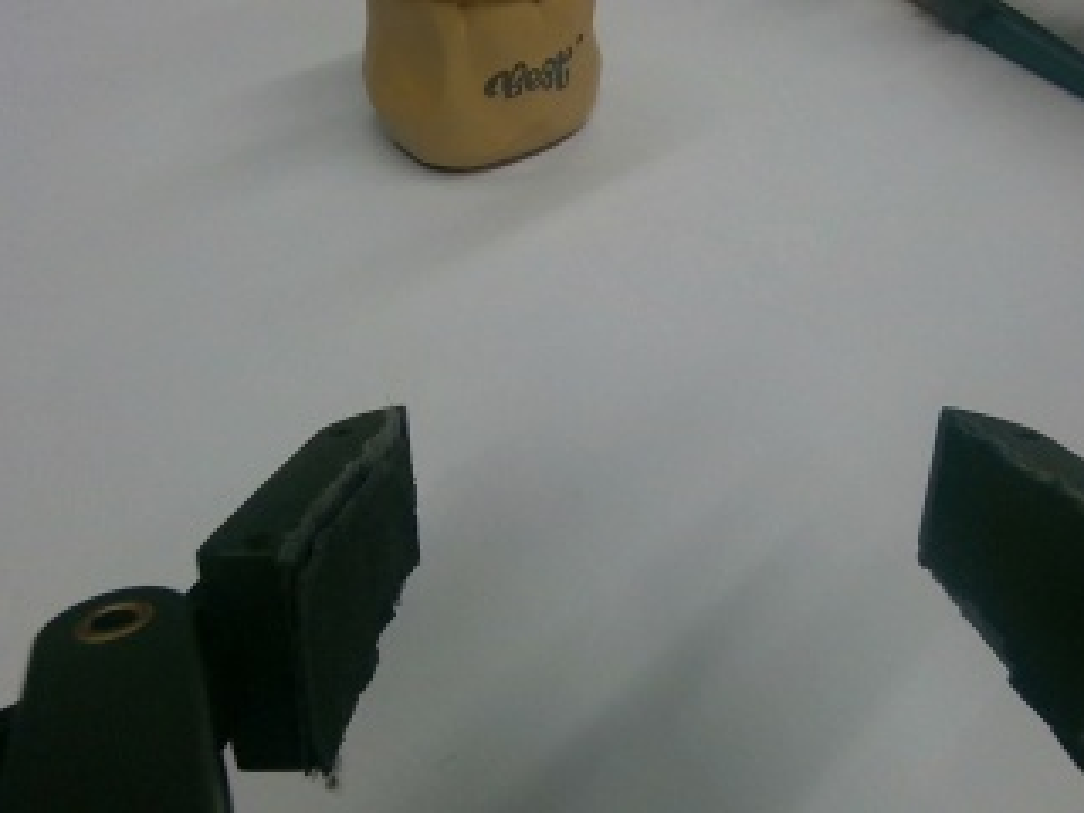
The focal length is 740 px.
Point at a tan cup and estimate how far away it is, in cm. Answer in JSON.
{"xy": [482, 76], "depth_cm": 23.7}
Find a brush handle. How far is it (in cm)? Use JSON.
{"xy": [1055, 69], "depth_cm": 32.9}
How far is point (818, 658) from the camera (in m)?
0.17
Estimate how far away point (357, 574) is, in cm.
7.9
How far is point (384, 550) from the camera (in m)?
0.09
